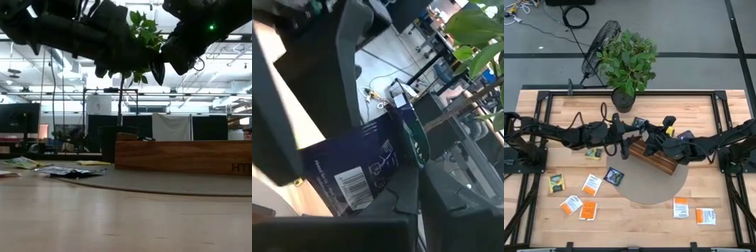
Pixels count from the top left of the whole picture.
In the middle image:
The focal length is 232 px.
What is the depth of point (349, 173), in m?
0.10
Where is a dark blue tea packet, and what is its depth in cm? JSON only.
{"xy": [355, 171], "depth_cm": 10.1}
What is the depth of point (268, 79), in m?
0.07
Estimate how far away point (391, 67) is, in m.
3.97
